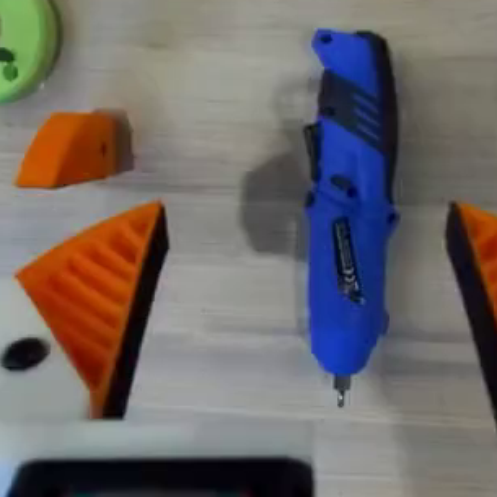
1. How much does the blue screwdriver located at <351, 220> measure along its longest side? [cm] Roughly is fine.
Around 20 centimeters
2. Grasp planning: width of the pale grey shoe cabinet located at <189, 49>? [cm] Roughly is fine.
No pale grey shoe cabinet in view
